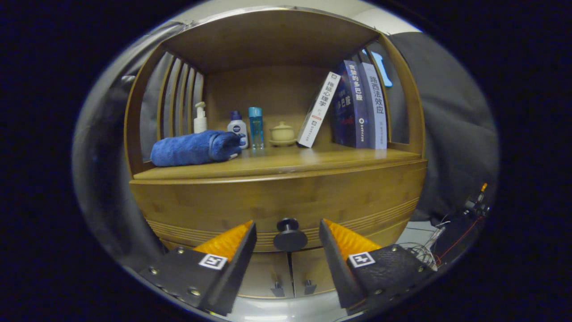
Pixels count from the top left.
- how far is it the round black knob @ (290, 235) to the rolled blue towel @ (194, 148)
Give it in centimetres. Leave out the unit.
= 20.3
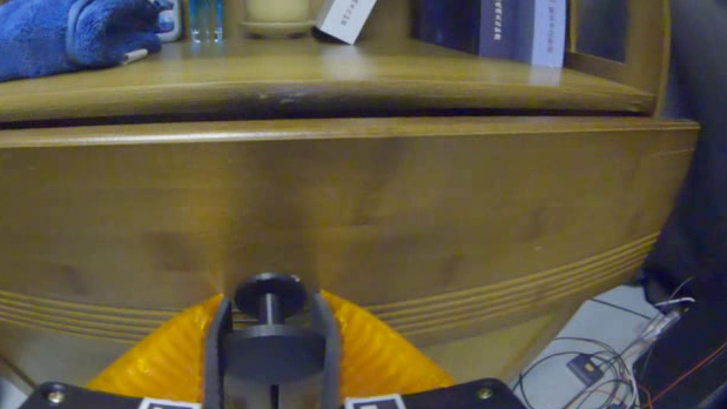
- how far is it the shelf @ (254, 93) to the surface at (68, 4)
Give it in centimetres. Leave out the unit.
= 14.6
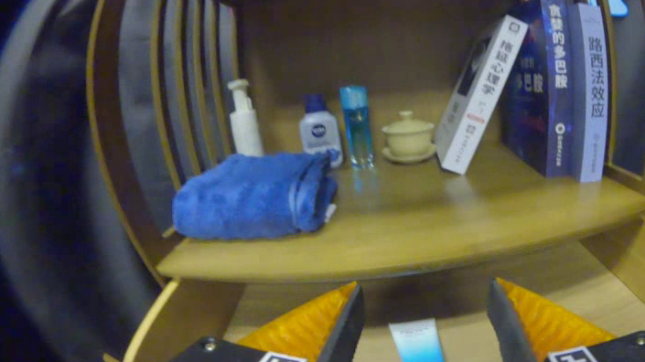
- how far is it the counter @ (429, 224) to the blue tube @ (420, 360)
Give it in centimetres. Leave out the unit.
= 14.7
